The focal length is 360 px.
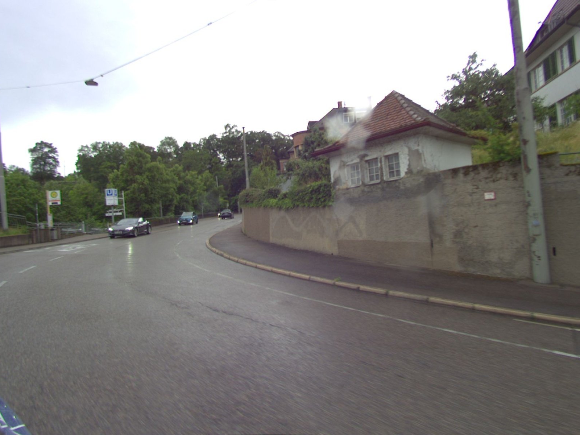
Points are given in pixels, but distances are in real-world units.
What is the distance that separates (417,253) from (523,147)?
384 cm

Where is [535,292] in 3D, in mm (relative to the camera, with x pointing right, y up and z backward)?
(5225, -1545, -7933)

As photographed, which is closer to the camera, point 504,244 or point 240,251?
point 504,244

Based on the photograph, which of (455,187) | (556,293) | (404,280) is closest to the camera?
(556,293)

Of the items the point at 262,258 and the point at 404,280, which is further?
the point at 262,258

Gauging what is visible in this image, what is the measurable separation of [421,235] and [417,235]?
14 centimetres

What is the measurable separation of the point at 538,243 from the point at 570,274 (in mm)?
946

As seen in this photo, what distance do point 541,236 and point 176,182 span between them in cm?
5240

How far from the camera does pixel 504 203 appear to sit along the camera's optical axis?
9.64 m

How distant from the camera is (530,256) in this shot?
9270mm

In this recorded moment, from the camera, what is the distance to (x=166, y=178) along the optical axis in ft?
172

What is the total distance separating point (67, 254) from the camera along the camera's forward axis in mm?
15881

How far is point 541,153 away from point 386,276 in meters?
4.75

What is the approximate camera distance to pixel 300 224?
15190mm

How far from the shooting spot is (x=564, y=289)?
8269 millimetres

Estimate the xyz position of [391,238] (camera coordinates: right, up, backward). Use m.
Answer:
(3.21, -0.65, -11.62)

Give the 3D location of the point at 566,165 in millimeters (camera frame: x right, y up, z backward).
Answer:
(6590, 1204, -8913)

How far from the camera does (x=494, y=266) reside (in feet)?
31.8

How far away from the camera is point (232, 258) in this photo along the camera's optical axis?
13.7 meters

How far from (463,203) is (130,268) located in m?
10.6

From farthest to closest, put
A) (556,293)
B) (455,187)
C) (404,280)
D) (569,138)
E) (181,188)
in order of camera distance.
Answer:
(181,188), (569,138), (455,187), (404,280), (556,293)

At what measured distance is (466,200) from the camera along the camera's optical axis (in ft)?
33.5

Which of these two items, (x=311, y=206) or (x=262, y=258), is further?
(x=311, y=206)
